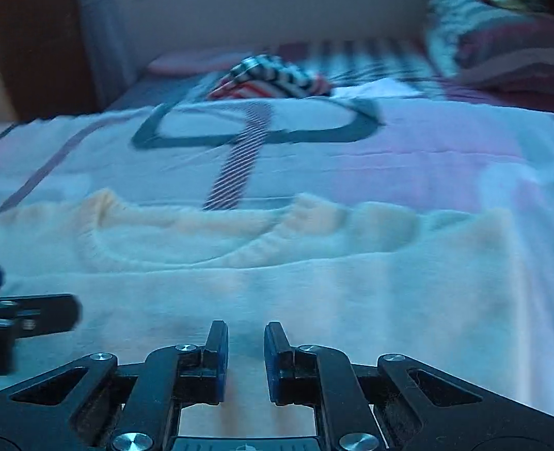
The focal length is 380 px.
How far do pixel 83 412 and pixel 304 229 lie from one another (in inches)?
7.14

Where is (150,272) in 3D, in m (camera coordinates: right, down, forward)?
(-0.073, 0.027, 0.216)

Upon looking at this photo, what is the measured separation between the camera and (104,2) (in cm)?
162.2

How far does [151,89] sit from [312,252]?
149.6cm

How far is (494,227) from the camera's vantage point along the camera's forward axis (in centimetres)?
20.8

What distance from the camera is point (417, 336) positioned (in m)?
0.16

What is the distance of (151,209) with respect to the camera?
270 millimetres

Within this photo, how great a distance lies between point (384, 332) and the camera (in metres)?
0.17

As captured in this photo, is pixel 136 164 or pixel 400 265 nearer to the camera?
pixel 400 265

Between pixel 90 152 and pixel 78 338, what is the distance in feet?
0.86

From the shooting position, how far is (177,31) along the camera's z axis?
1.78 meters

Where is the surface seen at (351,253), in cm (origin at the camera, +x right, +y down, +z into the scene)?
(4.1, 1.5, 20.9)

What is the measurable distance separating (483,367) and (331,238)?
4.40 inches

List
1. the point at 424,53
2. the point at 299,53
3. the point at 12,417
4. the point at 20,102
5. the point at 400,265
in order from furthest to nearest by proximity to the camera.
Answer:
the point at 20,102 > the point at 299,53 > the point at 424,53 > the point at 400,265 > the point at 12,417

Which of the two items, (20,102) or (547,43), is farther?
(20,102)

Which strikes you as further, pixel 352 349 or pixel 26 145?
pixel 26 145

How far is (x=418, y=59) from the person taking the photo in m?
1.34

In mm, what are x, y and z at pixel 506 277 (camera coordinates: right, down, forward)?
(122, 26, 177)

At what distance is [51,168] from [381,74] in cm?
114.7

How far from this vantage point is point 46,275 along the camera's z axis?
0.733 feet

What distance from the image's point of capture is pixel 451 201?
23.5cm

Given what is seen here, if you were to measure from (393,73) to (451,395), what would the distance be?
1.34m

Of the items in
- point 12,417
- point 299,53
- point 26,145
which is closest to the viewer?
point 12,417
